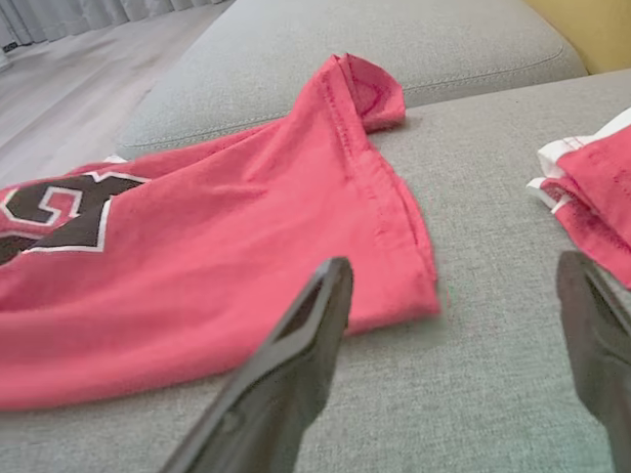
How far does the spot at (235,442) sit from the spot at (29,102)?
A) 103.8 in B) 214.9 in

A

Measured from the camera, is the spot at (29,102) farther than the spot at (235,442)?
A) Yes B) No

A

How far is the spot at (212,330) from me, looking through this camera?
A) 36.5 in B) 8.2 in C) 3.9 in D) 17.3 in

B

Where along the depth axis is the spot at (141,85), counting from the camera?
A) 147.7 in B) 85.3 in

B

Please report the distance between the lens and the spot at (167,0).
A) 65.5 in B) 139.4 in

B

